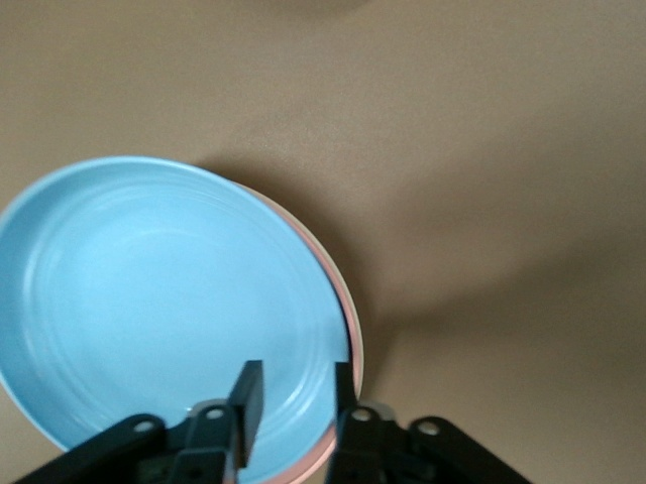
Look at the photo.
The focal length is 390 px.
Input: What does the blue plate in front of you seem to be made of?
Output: It seems to be made of plastic.
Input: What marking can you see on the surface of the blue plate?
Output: Faint circular rings
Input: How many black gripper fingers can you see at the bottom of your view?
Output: There are two black gripper fingers.
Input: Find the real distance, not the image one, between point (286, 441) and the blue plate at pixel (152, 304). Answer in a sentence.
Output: A string stretched from point (286, 441) to the blue plate at pixel (152, 304) would measure 4 inches.
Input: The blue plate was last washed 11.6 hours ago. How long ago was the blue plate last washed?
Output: It was last washed 11.6 hours ago.
